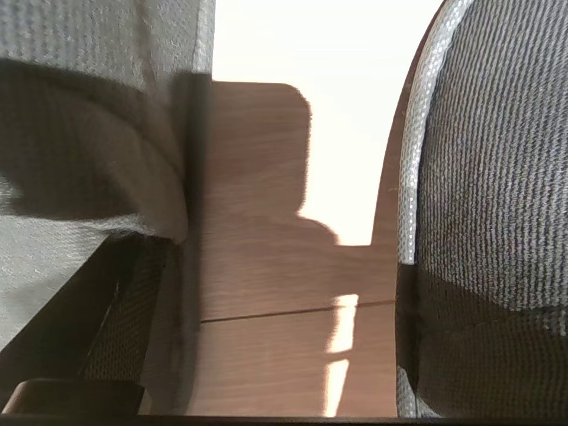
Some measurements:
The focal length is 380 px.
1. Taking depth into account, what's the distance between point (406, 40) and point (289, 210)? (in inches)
Close to 2.7 inches.
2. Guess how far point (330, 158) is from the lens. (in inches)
I'd say 5.3 inches.
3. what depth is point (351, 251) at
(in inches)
I'd say 5.9 inches.
